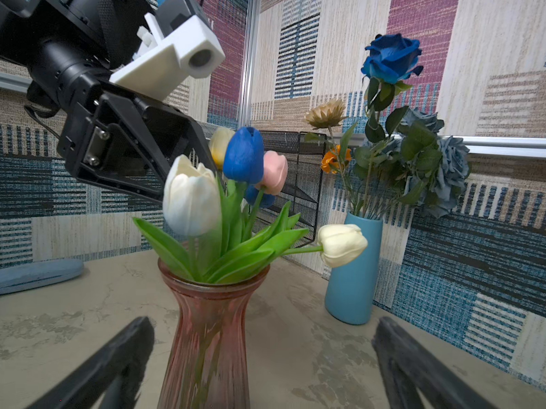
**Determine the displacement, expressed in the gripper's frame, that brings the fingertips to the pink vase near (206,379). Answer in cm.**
5 to the left / 13 down / 5 forward

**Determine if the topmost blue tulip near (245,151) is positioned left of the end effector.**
Yes

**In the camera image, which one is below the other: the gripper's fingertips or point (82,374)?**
Point (82,374)

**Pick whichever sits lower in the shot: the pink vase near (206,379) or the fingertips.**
The pink vase near (206,379)

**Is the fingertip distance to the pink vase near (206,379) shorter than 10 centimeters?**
No

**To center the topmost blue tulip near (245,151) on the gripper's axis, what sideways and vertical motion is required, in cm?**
1 to the left / 4 up

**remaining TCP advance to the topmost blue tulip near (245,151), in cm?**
12

